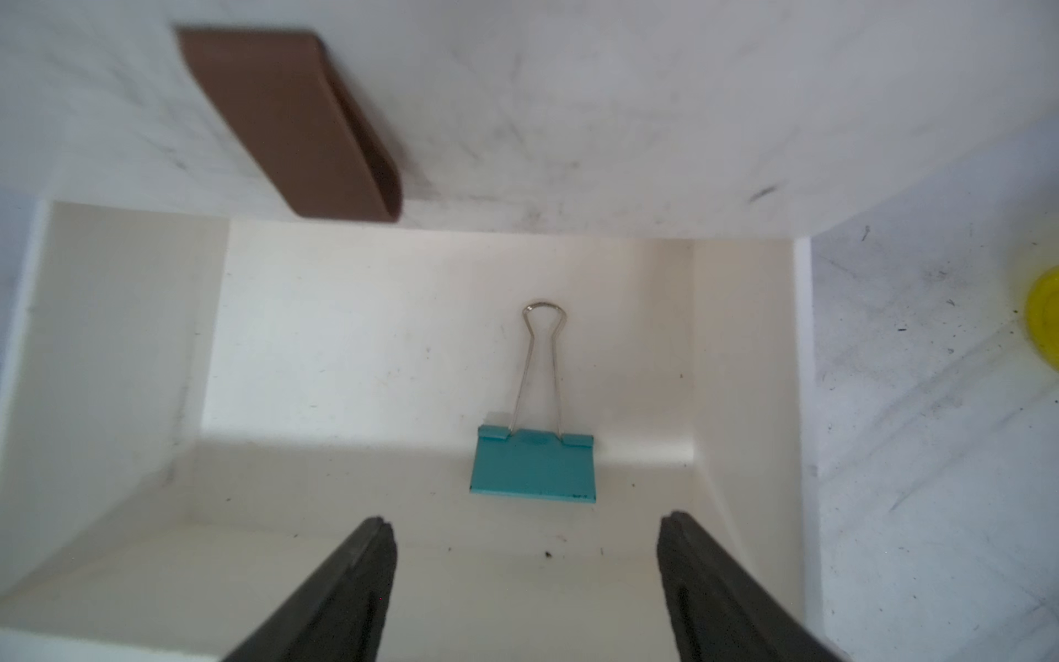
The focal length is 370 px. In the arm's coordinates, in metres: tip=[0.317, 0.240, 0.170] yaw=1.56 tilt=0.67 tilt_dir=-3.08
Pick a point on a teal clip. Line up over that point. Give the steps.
Teal clip: at (533, 466)
Going straight down, the gripper lands at: (532, 487)
Offset right in the picture ≈ 0.000 m
Offset up in the picture ≈ 0.007 m
Picture right, in the arm's axes = (cos(yaw), sin(yaw)) = (cos(1.56), sin(1.56)) = (0.011, 1.000)
Picture up, in the arm's axes = (-sin(yaw), cos(yaw)) = (-1.000, 0.011)
Move = offset right × picture right + offset up × picture up = 0.000 × (0.011, 1.000) + 0.007 × (-1.000, 0.011) = (-0.007, 0.000) m
Target = tip + move = (0.317, 0.240) + (-0.007, 0.000) = (0.310, 0.240) m
Length of the move = √((-0.007)² + 0.000²) = 0.007 m
Lined up already (within 0.02 m)? 0.007 < 0.02, so yes
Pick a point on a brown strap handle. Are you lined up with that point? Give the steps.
Brown strap handle: at (293, 126)
Going straight down, the gripper lands at: (532, 487)
Offset right in the picture ≈ -0.036 m
Offset up in the picture ≈ 0.072 m
Picture right, in the arm's axes = (cos(yaw), sin(yaw)) = (cos(1.56), sin(1.56)) = (0.011, 1.000)
Picture up, in the arm's axes = (-sin(yaw), cos(yaw)) = (-1.000, 0.011)
Move = offset right × picture right + offset up × picture up = -0.036 × (0.011, 1.000) + 0.072 × (-1.000, 0.011) = (-0.072, -0.035) m
Target = tip + move = (0.317, 0.240) + (-0.072, -0.035) = (0.245, 0.205) m
Length of the move = √((-0.072)² + (-0.035)²) = 0.080 m
Lined up (within 0.02 m)? 0.080 ≥ 0.02, so no
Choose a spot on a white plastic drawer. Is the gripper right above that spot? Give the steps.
White plastic drawer: at (144, 343)
Going straight down, the gripper lands at: (532, 487)
Offset right in the picture ≈ -0.153 m
Offset up in the picture ≈ 0.051 m
Picture right, in the arm's axes = (cos(yaw), sin(yaw)) = (cos(1.56), sin(1.56)) = (0.011, 1.000)
Picture up, in the arm's axes = (-sin(yaw), cos(yaw)) = (-1.000, 0.011)
Move = offset right × picture right + offset up × picture up = -0.153 × (0.011, 1.000) + 0.051 × (-1.000, 0.011) = (-0.053, -0.152) m
Target = tip + move = (0.317, 0.240) + (-0.053, -0.152) = (0.264, 0.088) m
Length of the move = √((-0.053)² + (-0.152)²) = 0.161 m
Lined up (within 0.02 m)? 0.161 ≥ 0.02, so no
